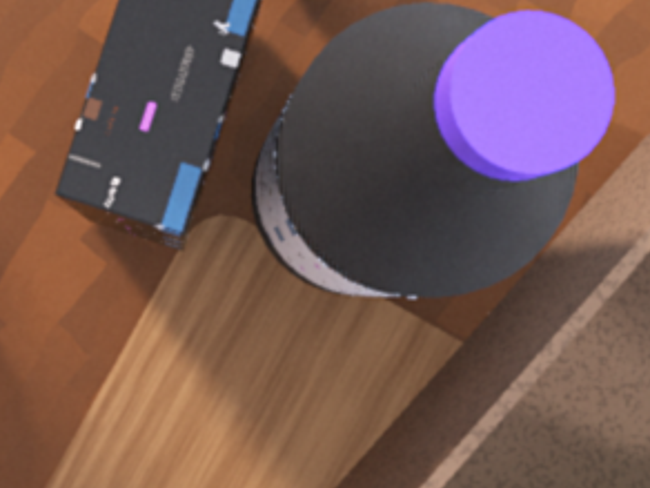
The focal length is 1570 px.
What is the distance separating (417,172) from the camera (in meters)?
0.35

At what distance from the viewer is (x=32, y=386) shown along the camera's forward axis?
579 millimetres

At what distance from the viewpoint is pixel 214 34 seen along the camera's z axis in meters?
0.42

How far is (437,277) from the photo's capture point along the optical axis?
393 millimetres

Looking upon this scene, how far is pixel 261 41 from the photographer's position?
591mm

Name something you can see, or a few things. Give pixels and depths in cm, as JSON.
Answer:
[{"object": "box", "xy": [168, 67], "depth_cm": 41.8}, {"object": "bottle", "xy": [430, 150], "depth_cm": 32.6}]

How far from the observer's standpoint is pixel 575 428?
1.944ft

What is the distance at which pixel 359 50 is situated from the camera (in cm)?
38.7

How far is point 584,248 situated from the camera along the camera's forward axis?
1.762ft
